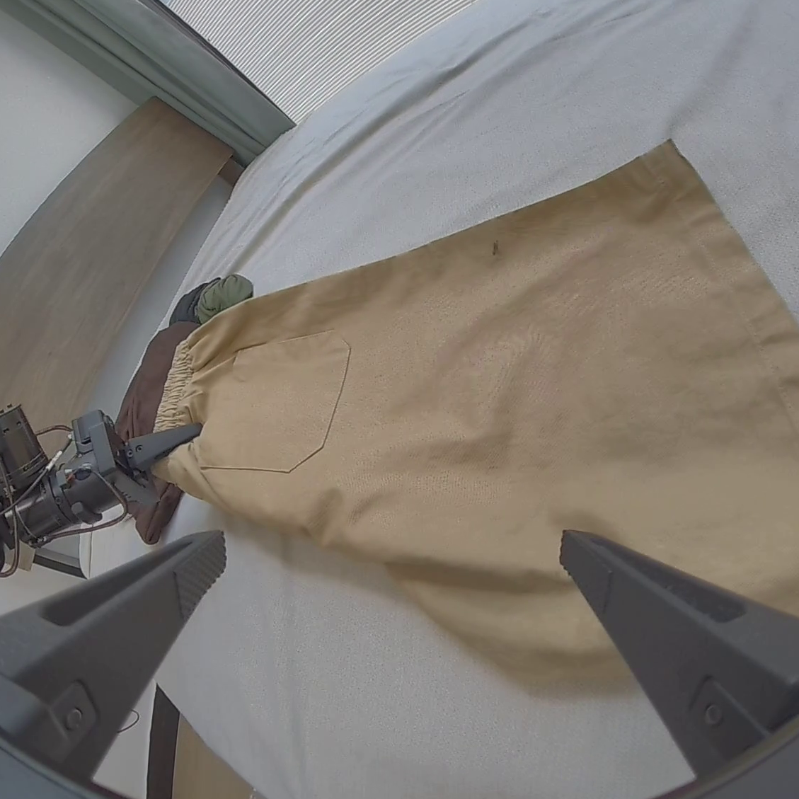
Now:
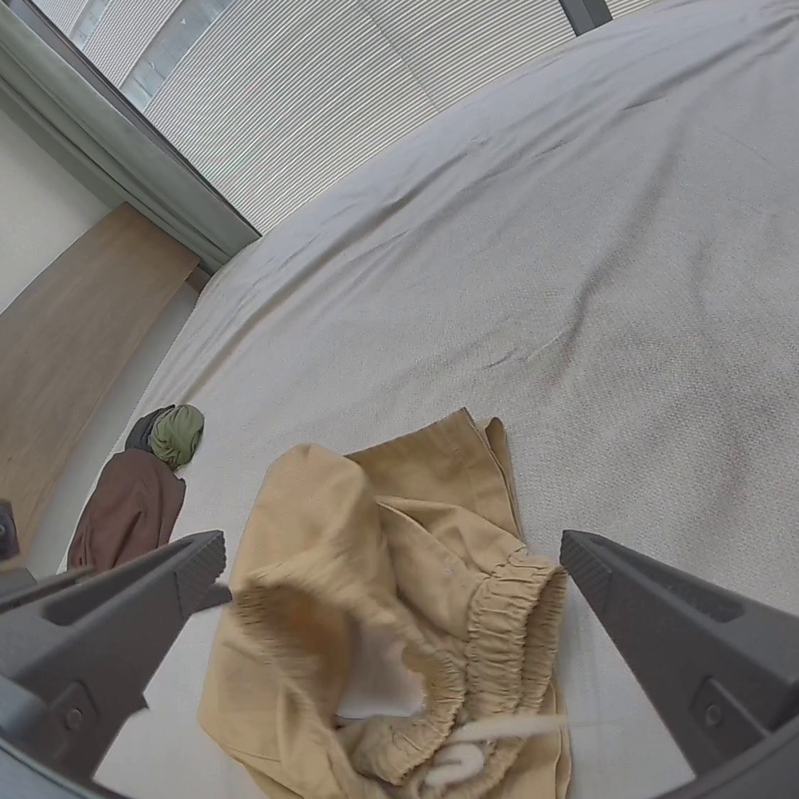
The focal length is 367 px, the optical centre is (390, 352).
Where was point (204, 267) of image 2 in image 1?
[237, 159]
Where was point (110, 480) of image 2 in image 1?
[155, 353]
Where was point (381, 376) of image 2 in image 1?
[454, 209]
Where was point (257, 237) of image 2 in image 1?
[292, 126]
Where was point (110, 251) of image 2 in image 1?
[140, 146]
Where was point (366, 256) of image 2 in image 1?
[425, 116]
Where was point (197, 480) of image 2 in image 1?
hidden
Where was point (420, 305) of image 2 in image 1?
[493, 146]
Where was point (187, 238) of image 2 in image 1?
[220, 130]
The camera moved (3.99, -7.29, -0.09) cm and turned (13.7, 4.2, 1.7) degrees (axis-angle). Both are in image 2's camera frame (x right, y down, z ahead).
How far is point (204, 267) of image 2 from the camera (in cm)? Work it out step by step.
In image 1: (237, 159)
Lens distortion: too large to triangulate
Depth by eye ~ 138.3 cm
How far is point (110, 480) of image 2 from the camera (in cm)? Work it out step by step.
In image 1: (155, 353)
Lens distortion: too large to triangulate
Depth by eye ~ 51.2 cm
